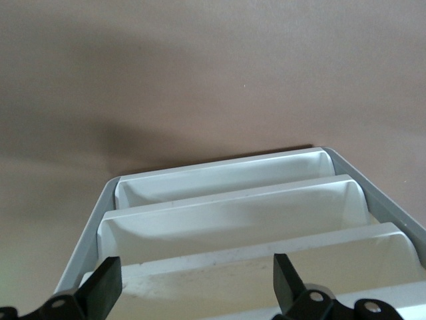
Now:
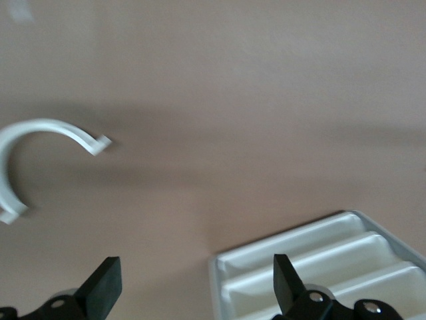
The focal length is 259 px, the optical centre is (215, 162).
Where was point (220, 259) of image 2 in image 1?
[121, 181]
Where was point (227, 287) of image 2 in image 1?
[110, 219]
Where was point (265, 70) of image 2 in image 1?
out of view
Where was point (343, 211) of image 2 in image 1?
[312, 146]
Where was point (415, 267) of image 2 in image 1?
[399, 232]
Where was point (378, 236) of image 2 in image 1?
[352, 183]
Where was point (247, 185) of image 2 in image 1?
[175, 73]
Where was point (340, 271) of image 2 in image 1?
[284, 223]
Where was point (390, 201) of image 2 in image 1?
[376, 145]
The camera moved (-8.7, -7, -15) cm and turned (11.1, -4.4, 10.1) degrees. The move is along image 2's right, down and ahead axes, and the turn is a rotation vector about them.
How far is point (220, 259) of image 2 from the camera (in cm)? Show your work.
In image 1: (121, 181)
Lens distortion: small
Without the rotation = (121, 181) rotated by (-11.1, 4.4, -10.1) degrees = (149, 246)
Disparity in x = 149 - 220 = -71 px
Pixels from centre = 149 - 215 = -66 px
Depth = (focal length * move right - pixels from centre * move ahead) / disparity = (259 * (-8.7) - (-66) * (-15)) / (-71) = (-2253.3 - 990) / (-71) = -3243.3 / (-71) = 45.7 cm
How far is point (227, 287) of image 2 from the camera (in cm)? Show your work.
In image 1: (110, 219)
Lens distortion: small
Without the rotation = (110, 219) rotated by (-11.1, 4.4, -10.1) degrees = (142, 289)
Disparity in x = 142 - 227 = -85 px
Pixels from centre = 142 - 215 = -73 px
Depth = (focal length * move right - pixels from centre * move ahead) / disparity = (259 * (-8.7) - (-73) * (-15)) / (-85) = (-2253.3 - 1095) / (-85) = -3348.3 / (-85) = 39.4 cm
